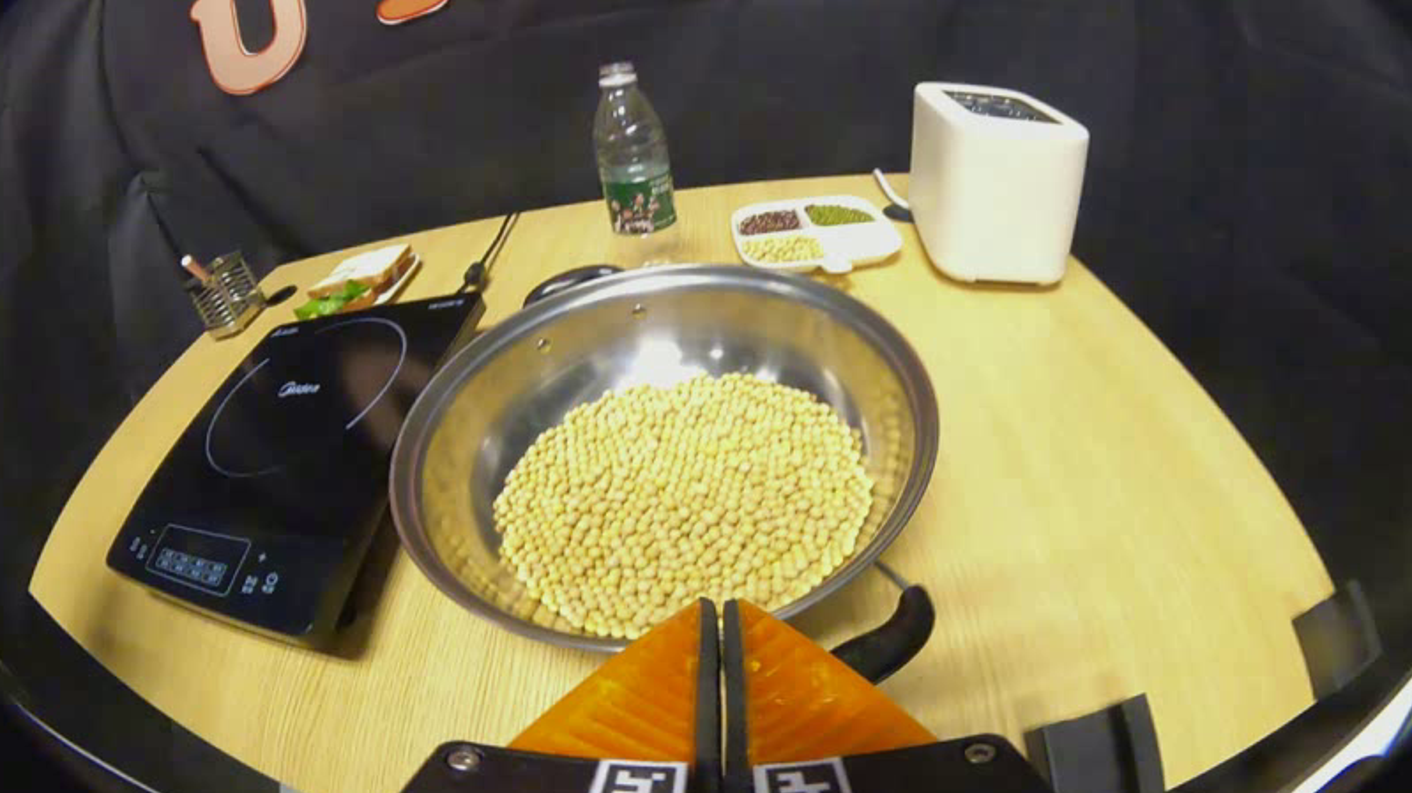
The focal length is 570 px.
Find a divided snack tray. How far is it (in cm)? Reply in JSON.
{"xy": [856, 242], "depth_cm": 49.6}
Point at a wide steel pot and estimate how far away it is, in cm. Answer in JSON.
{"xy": [667, 322], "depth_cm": 35.2}
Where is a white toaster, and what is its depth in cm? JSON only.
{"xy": [997, 177], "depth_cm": 36.7}
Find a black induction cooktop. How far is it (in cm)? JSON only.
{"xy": [251, 525], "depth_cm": 23.6}
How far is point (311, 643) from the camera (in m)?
0.19
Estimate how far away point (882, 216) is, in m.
0.54
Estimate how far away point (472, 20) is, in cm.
57.9
